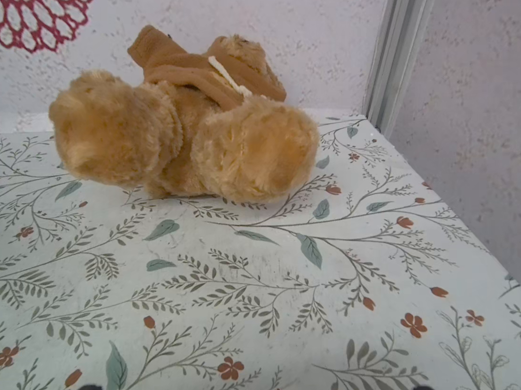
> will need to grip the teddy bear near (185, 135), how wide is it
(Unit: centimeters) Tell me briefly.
From the image, the width of the teddy bear near (185, 135) is estimated at 17.5 centimeters.
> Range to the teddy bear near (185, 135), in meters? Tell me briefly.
The range from the camera to the teddy bear near (185, 135) is 0.268 meters.
